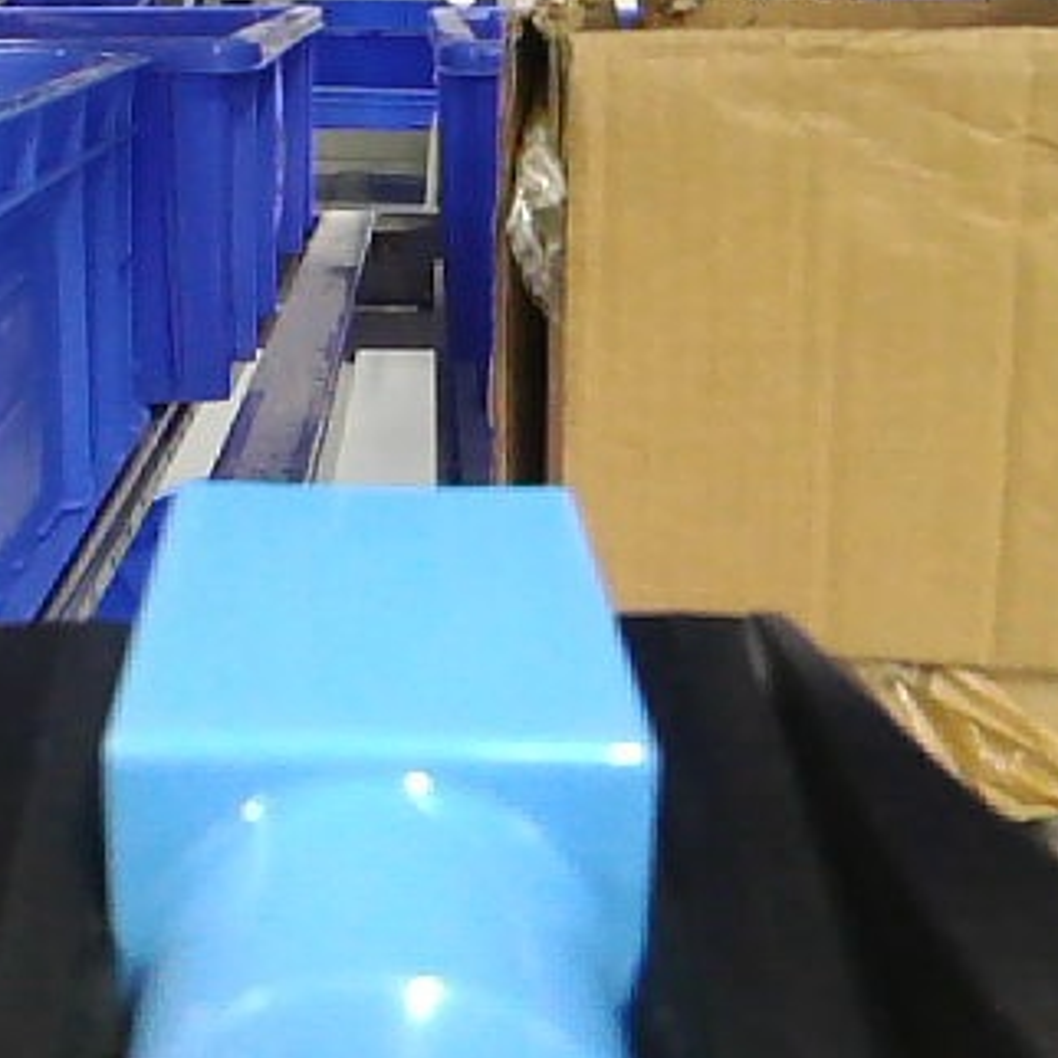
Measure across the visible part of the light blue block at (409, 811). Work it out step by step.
True size ≈ 2.8 cm
Endpoints: (106, 811), (652, 811)
Apparent size = 652 - 106 = 546 px
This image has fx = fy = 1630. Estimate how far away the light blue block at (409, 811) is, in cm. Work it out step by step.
Depth = focal length * true size / apparent size = 1630 * 2.8 / 546 = 8.4 cm
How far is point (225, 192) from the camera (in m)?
0.705
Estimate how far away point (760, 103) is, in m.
0.378
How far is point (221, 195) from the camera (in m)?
0.704
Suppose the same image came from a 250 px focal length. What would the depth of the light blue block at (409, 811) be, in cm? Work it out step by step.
Depth = focal length * true size / apparent size = 250 * 2.8 / 546 = 1.3 cm
